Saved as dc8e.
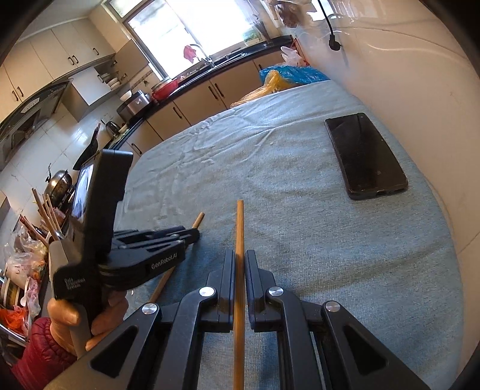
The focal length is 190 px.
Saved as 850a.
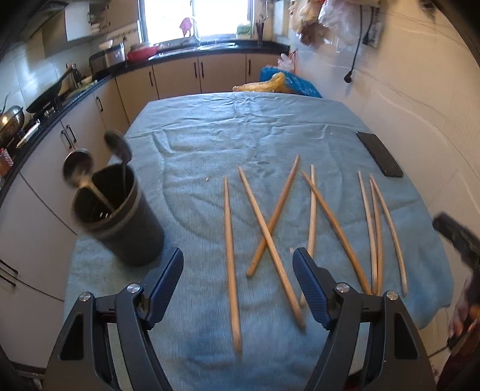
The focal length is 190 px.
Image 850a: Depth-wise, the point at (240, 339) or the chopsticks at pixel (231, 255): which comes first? The point at (240, 339)
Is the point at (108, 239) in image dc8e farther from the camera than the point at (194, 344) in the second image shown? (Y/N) N
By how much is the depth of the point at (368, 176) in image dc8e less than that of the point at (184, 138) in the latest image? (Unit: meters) 0.191 m
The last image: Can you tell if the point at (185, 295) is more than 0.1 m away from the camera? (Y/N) Y
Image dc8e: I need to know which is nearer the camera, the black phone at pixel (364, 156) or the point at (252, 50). The black phone at pixel (364, 156)
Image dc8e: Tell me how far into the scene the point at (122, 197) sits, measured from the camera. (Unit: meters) Approximately 0.116 m
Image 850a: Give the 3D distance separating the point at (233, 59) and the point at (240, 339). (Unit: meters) Approximately 1.540 m
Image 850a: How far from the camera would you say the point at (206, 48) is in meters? Approximately 1.051 m
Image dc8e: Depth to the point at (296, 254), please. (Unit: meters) Approximately 0.162 m
